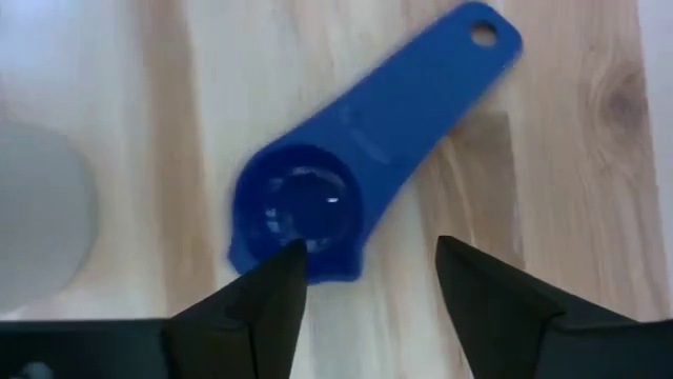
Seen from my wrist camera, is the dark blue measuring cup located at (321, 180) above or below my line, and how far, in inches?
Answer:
0.6 up
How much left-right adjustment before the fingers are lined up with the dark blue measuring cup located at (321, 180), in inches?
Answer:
0.7 left
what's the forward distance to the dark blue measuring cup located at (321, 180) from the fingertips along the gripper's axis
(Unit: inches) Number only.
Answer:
1.1
